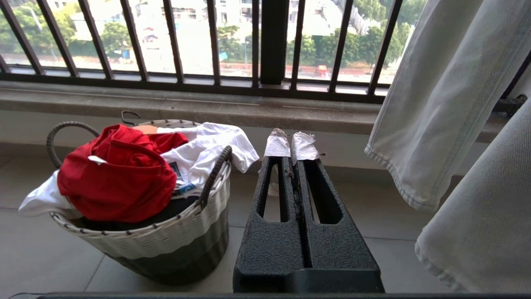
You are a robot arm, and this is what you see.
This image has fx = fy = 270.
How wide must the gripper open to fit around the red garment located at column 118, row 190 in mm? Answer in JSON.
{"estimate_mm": 226}
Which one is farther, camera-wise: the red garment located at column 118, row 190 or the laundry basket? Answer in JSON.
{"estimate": "laundry basket"}
